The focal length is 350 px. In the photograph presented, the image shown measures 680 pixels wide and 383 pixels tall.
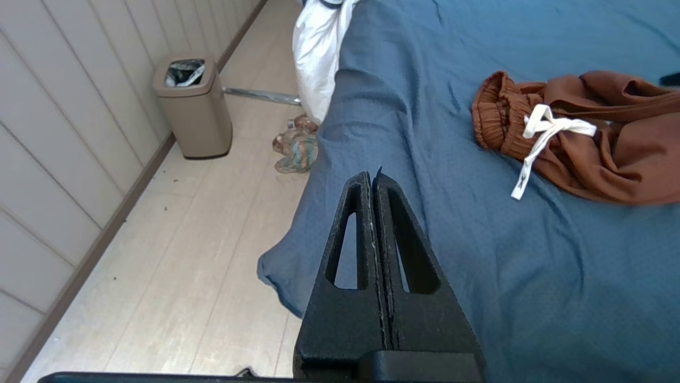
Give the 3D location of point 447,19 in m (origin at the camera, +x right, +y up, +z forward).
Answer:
(0.206, 0.342, 0.666)

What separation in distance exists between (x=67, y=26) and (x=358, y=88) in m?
0.711

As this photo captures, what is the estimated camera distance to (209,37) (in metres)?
1.365

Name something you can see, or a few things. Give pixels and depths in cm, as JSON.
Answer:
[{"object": "shorts", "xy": [611, 143], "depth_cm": 39.8}, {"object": "crumpled cloth", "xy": [295, 146], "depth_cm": 116.9}]

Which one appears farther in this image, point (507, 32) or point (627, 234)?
point (507, 32)

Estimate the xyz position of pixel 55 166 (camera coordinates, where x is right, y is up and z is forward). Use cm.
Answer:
(-65.9, 7.1, 80.0)

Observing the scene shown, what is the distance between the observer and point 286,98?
1386mm

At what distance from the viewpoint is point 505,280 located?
382mm

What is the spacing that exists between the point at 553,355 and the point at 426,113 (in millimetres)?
324

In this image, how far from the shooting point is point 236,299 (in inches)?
35.15

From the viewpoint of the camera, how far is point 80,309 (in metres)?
0.884

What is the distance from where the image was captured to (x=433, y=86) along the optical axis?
0.518m

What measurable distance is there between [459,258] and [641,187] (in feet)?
0.701

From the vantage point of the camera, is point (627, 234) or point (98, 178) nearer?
point (627, 234)

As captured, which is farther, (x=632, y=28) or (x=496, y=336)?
(x=632, y=28)

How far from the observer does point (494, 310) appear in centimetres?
38.0

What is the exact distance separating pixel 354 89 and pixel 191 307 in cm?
68.3

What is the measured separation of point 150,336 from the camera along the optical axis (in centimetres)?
83.6
